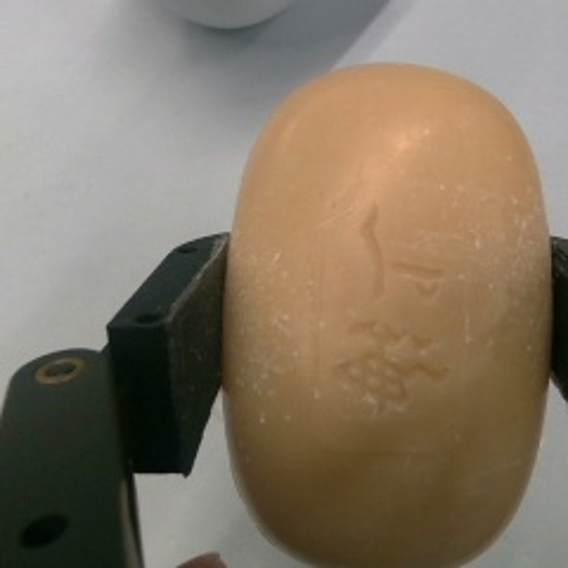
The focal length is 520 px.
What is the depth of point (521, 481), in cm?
9.0
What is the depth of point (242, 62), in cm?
20.5
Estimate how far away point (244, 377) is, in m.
0.086
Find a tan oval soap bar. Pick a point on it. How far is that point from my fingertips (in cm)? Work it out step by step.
Where the fingertips would meet: at (373, 262), depth ≈ 10.8 cm
Tan oval soap bar: at (389, 297), depth ≈ 8.0 cm
Forward = object depth - fingertip depth = 8.0 - 10.8 = -2.8 cm
Right of the fingertips ≈ 0.1 cm
Down from the fingertips ≈ 0.7 cm
Total distance = sqrt(forward^2 + right^2 + down^2) = sqrt((-2.8)^2 + 0.1^2 + 0.7^2) = 2.9 cm
